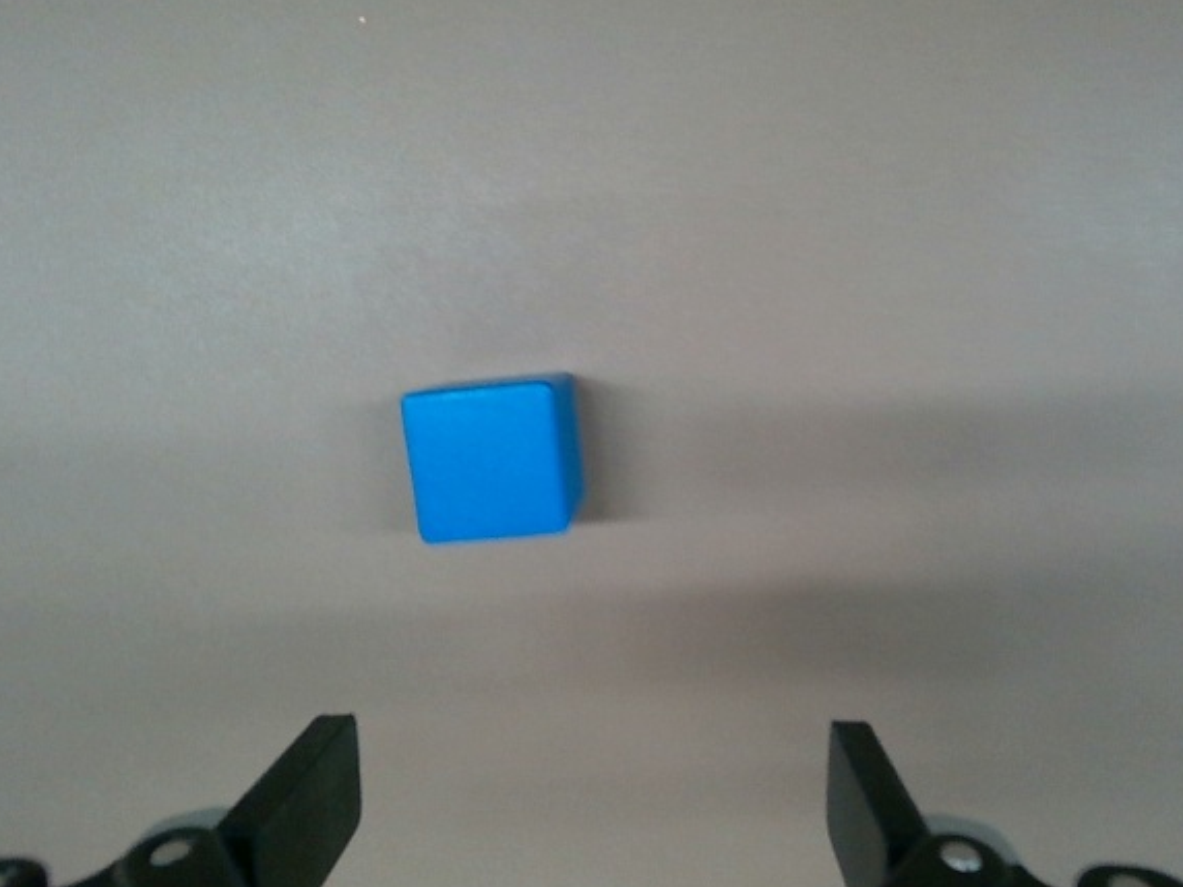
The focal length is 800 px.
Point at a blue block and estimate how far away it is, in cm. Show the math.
Position in the image: (491, 462)
Edges: (486, 382), (502, 538)
Size in the image = √((502 - 486)² + (538 - 382)²) = 157 px
Physical size ≈ 4.9 cm
Depth = focal length · physical size / size in the image = 800 · 4.9 / 157 = 25.0 cm
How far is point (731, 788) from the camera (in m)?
0.316
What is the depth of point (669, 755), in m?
0.314
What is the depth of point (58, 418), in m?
0.301
